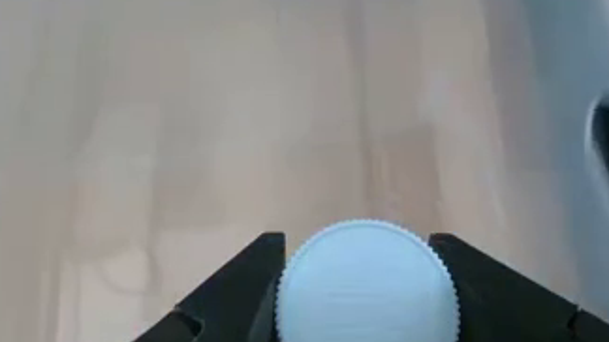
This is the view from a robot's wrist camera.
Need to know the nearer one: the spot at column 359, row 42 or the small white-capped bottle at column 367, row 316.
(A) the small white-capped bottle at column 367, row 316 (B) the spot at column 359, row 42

A

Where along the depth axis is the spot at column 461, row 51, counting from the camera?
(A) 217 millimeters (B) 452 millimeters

A

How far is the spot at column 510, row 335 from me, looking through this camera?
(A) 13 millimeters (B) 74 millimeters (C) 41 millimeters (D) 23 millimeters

B

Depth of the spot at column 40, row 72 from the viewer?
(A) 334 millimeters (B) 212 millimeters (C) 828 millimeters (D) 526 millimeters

B

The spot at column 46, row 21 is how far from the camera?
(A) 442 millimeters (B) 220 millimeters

B

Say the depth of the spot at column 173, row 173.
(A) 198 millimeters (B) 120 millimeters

A

